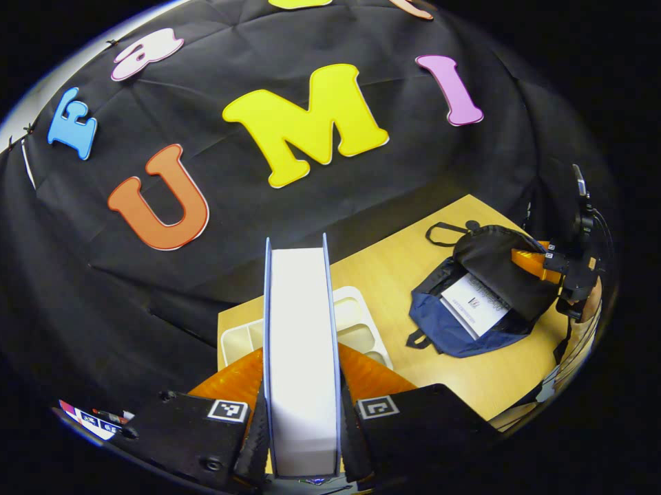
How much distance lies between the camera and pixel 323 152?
0.494 m

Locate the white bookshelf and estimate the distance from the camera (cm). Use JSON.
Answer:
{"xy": [357, 324], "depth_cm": 37.5}

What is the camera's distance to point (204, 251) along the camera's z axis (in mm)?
559

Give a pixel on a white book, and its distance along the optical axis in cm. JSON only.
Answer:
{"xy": [474, 302], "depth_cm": 40.0}

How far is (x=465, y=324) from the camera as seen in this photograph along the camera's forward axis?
38.7 cm

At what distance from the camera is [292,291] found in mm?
128

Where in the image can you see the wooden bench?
[470,379]

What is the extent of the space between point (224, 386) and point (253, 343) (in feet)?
1.301

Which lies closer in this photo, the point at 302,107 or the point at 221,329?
the point at 302,107

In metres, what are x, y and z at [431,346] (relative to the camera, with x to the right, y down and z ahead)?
(0.237, 0.250, 0.417)

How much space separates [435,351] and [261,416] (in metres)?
0.472

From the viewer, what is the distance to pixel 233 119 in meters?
0.375

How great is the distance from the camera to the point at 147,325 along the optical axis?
1.797 ft

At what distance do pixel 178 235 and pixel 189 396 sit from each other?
587 millimetres

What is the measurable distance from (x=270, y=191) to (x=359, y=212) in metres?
0.260

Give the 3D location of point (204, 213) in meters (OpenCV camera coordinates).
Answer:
(-0.321, -0.103, 0.497)

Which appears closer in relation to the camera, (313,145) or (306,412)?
(306,412)

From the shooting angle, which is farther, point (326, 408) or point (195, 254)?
point (195, 254)

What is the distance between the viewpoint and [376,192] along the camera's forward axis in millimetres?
608

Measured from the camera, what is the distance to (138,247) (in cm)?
47.1
